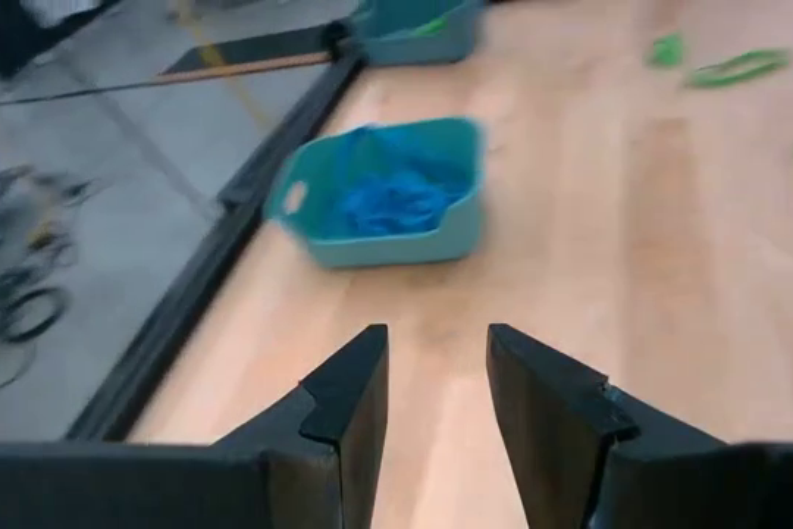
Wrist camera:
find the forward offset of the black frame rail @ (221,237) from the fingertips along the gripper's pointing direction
~30.9 centimetres.

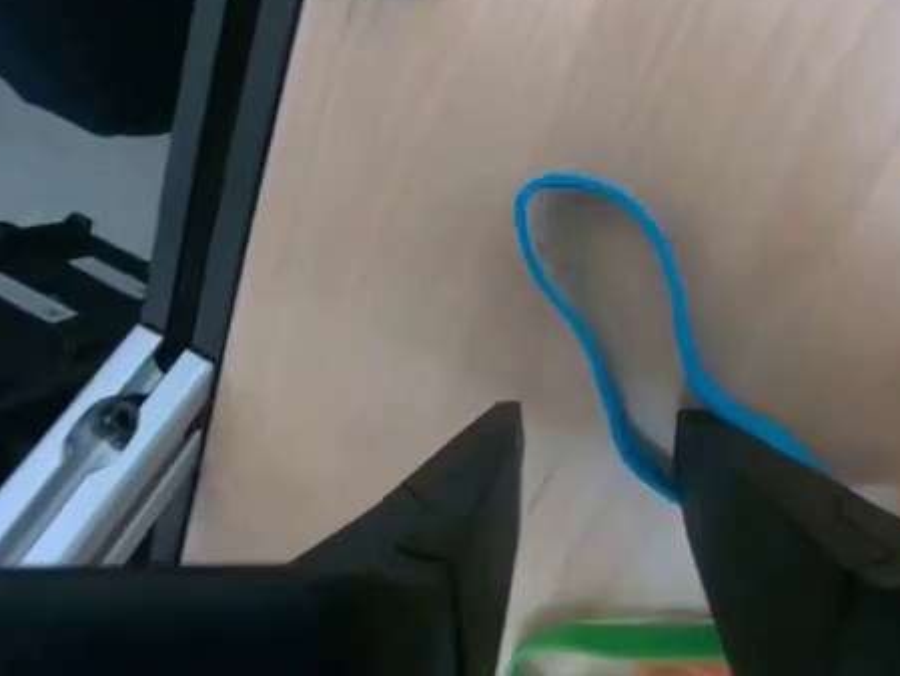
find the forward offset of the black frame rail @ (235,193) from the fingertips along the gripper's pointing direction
~1.6 centimetres.

